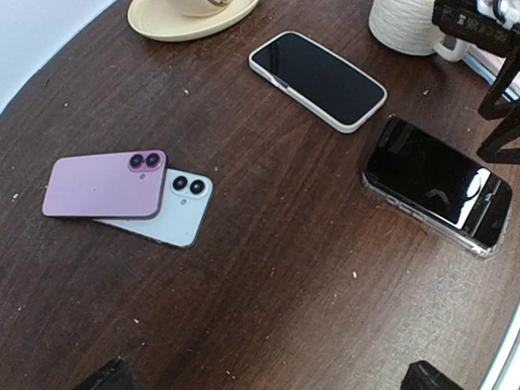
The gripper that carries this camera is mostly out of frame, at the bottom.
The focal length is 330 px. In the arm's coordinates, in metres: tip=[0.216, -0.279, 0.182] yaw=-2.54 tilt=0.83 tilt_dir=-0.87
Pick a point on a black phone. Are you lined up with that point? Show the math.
Black phone: at (422, 176)
Spot straight below the gripper: (291, 361)
Offset right in the picture ≈ 0.125 m
Offset up in the picture ≈ 0.156 m
Picture right, in the arm's axes = (cos(yaw), sin(yaw)) = (cos(-2.54), sin(-2.54)) = (-0.824, -0.566)
Picture up, in the arm's axes = (-sin(yaw), cos(yaw)) = (0.566, -0.824)
Move = offset right · picture right + offset up · picture up = 0.125 · (-0.824, -0.566) + 0.156 · (0.566, -0.824) = (-0.015, -0.199) m
New position = tip + move = (0.216, -0.279) + (-0.015, -0.199) = (0.201, -0.478) m
Length of the move = √((-0.015)² + (-0.199)²) = 0.200 m
Lined up (within 0.02 m)? 0.200 ≥ 0.02, so no
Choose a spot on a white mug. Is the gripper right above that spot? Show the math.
White mug: at (400, 18)
Spot straight below the gripper: (291, 361)
Offset right in the picture ≈ 0.134 m
Offset up in the picture ≈ 0.334 m
Picture right, in the arm's axes = (cos(yaw), sin(yaw)) = (cos(-2.54), sin(-2.54)) = (-0.824, -0.566)
Picture up, in the arm's axes = (-sin(yaw), cos(yaw)) = (0.566, -0.824)
Move = offset right · picture right + offset up · picture up = 0.134 · (-0.824, -0.566) + 0.334 · (0.566, -0.824) = (0.079, -0.351) m
New position = tip + move = (0.216, -0.279) + (0.079, -0.351) = (0.295, -0.630) m
Length of the move = √(0.079² + (-0.351)²) = 0.360 m
Lined up (within 0.02 m)? 0.360 ≥ 0.02, so no
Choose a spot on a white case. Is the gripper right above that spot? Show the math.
White case: at (343, 128)
Spot straight below the gripper: (291, 361)
Offset right in the picture ≈ 0.054 m
Offset up in the picture ≈ 0.210 m
Picture right, in the arm's axes = (cos(yaw), sin(yaw)) = (cos(-2.54), sin(-2.54)) = (-0.824, -0.566)
Picture up, in the arm's axes = (-sin(yaw), cos(yaw)) = (0.566, -0.824)
Move = offset right · picture right + offset up · picture up = 0.054 · (-0.824, -0.566) + 0.210 · (0.566, -0.824) = (0.074, -0.204) m
New position = tip + move = (0.216, -0.279) + (0.074, -0.204) = (0.290, -0.483) m
Length of the move = √(0.074² + (-0.204)²) = 0.217 m
Lined up (within 0.02 m)? 0.217 ≥ 0.02, so no
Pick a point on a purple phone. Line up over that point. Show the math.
Purple phone: at (120, 184)
Spot straight below the gripper: (291, 361)
Offset right in the picture ≈ -0.164 m
Offset up in the picture ≈ 0.155 m
Picture right, in the arm's axes = (cos(yaw), sin(yaw)) = (cos(-2.54), sin(-2.54)) = (-0.824, -0.566)
Picture up, in the arm's axes = (-sin(yaw), cos(yaw)) = (0.566, -0.824)
Move = offset right · picture right + offset up · picture up = -0.164 · (-0.824, -0.566) + 0.155 · (0.566, -0.824) = (0.223, -0.035) m
New position = tip + move = (0.216, -0.279) + (0.223, -0.035) = (0.439, -0.314) m
Length of the move = √(0.223² + (-0.035)²) = 0.226 m
Lined up already (within 0.02 m)? 0.226 ≥ 0.02, so no
